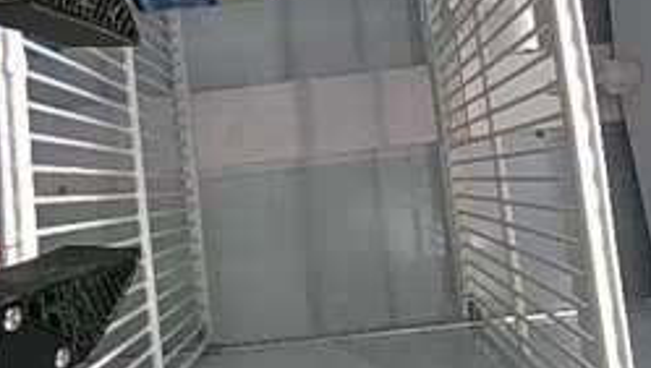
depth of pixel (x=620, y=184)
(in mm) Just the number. 605
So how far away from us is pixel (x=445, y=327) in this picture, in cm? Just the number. 58.4
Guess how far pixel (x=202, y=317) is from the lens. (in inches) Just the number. 24.2
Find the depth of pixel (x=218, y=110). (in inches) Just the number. 24.2
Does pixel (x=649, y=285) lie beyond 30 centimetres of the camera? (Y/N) Y
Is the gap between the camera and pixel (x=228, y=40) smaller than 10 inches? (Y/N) N
